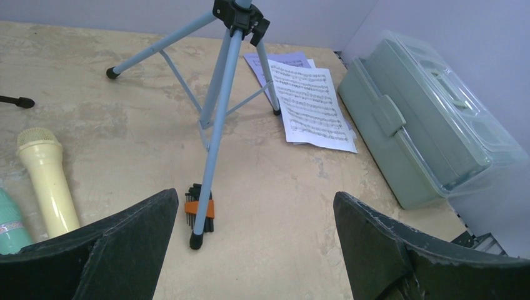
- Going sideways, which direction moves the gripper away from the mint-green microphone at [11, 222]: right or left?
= right
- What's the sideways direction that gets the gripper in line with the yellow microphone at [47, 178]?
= left
